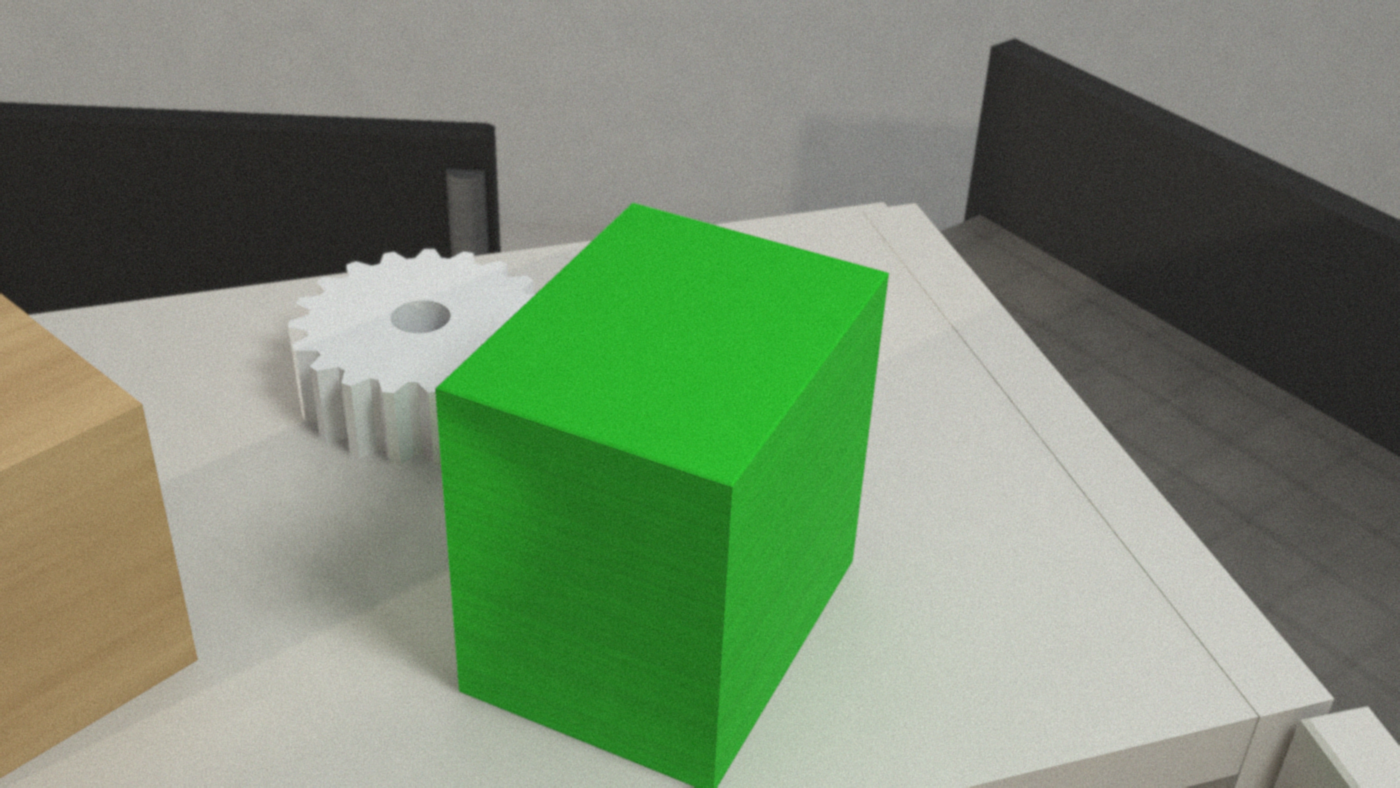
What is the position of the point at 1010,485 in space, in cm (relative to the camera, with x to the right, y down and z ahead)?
(6.6, 1.9, 33.4)

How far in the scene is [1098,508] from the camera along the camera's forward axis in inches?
12.90

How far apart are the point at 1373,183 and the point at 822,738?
261.0 centimetres

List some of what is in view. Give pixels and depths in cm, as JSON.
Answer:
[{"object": "block", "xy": [658, 485], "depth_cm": 23.1}]

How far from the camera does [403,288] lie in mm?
352

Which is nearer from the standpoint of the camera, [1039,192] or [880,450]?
[880,450]

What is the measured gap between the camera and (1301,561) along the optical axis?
2.328 ft

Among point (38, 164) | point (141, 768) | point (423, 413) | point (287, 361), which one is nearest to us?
point (141, 768)

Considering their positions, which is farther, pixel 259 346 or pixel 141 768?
pixel 259 346

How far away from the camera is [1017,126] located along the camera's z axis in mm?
901

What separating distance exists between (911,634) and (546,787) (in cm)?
7.6

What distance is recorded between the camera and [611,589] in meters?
0.248

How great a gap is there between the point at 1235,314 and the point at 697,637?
25.48 inches

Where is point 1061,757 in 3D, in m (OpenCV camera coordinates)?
(0.063, 0.063, 0.274)

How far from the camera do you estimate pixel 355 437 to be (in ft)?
1.082

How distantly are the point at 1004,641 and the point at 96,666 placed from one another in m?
0.162

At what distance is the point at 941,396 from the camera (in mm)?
358

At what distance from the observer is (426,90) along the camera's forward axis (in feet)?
8.372
